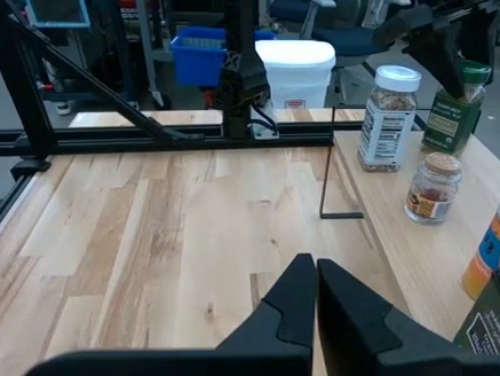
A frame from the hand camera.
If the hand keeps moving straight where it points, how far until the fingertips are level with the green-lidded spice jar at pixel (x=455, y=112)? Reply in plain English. 13.3 inches more.
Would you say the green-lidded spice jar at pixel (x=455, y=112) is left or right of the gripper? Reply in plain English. Right, judging by the image.
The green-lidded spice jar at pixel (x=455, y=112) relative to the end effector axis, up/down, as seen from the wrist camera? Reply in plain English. You need 0.4 inches up.
